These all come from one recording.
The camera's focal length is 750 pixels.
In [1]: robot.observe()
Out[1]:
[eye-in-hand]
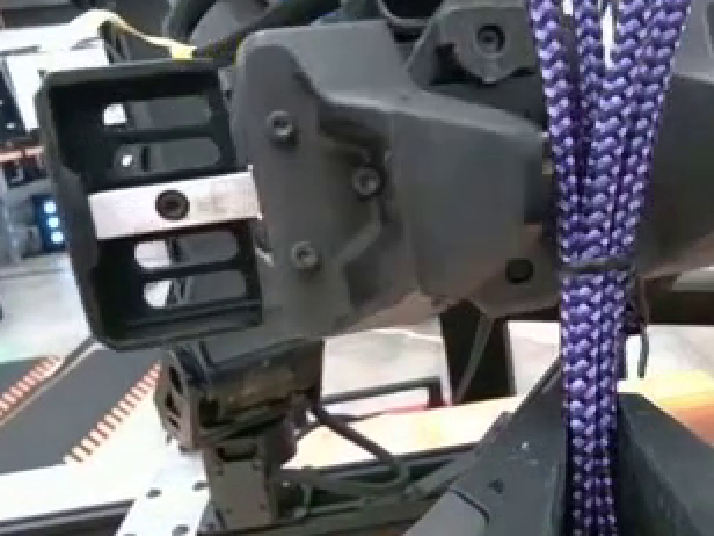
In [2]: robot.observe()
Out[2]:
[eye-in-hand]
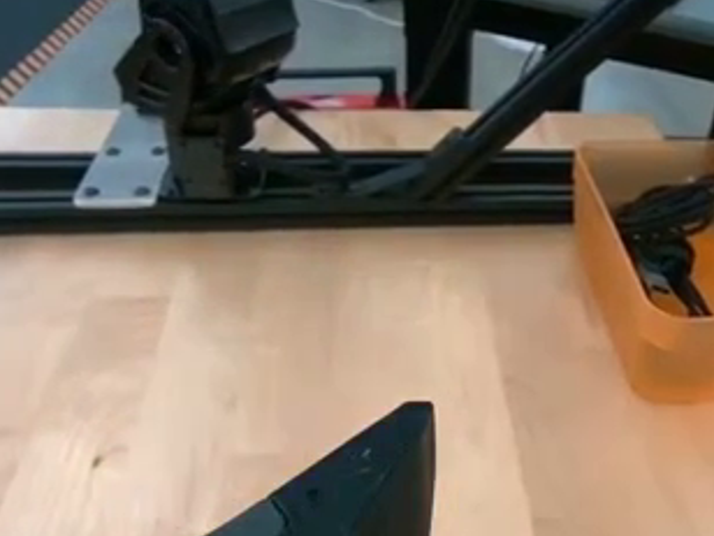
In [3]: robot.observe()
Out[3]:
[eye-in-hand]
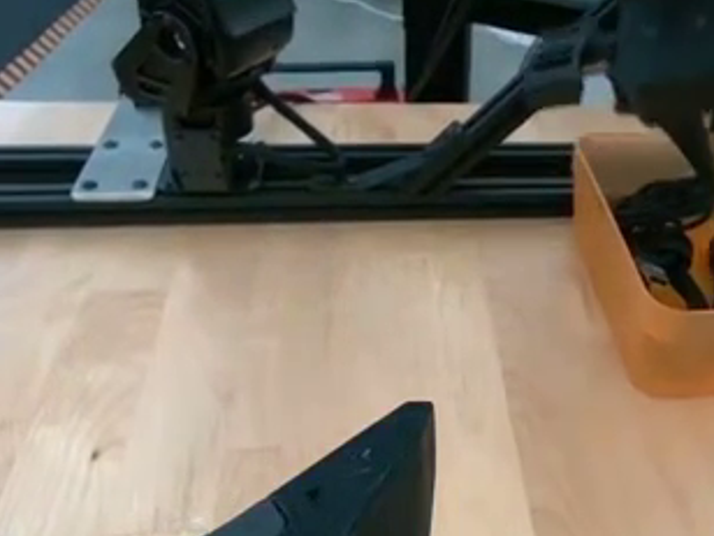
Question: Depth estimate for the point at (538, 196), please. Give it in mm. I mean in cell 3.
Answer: I'd say 512 millimetres.

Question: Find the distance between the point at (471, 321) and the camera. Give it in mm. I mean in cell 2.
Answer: Maybe 439 millimetres.

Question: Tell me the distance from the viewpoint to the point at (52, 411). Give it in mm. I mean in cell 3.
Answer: Looks like 400 millimetres.

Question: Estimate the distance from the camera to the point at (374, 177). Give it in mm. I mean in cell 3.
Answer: The point at (374, 177) sits about 517 millimetres away.

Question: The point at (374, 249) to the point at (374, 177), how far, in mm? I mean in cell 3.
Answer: approx 53 millimetres

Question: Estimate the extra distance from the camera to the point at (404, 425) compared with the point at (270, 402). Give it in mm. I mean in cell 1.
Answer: Around 123 millimetres deeper.

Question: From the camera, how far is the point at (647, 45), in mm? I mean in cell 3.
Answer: About 343 millimetres from the camera.

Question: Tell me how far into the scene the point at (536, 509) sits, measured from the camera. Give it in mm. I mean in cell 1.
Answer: Estimated at 69 millimetres.

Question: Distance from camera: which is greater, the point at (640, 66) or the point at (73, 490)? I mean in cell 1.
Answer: The point at (73, 490) is farther.

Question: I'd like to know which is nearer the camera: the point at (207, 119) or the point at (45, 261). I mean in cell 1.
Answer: The nearer one is the point at (207, 119).

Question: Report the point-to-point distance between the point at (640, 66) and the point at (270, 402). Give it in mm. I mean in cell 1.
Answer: Straight line: 396 millimetres.

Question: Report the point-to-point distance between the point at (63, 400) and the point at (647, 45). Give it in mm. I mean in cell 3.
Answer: My estimate is 335 millimetres.

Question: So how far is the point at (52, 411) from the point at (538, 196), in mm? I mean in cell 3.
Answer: About 318 millimetres.

